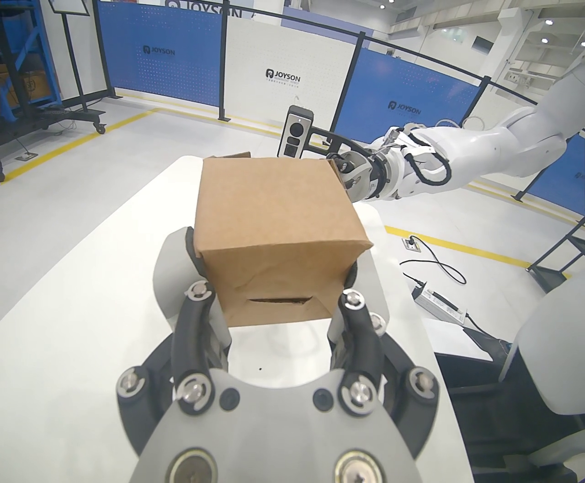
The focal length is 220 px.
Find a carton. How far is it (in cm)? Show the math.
Position in the image: (274, 219)
Opposite edges: (194, 242), (369, 239)
Apparent size = sqrt((369 - 194)**2 + (242 - 239)**2) = 175 px
Actual size ~ 7.8 cm
Depth = focal length * actual size / apparent size = 220 * 7.8 / 175 = 9.8 cm
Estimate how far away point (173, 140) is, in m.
2.115
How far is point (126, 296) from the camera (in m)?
0.296
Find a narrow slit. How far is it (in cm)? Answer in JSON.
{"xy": [279, 301], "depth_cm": 12.4}
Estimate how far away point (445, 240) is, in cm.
174.4
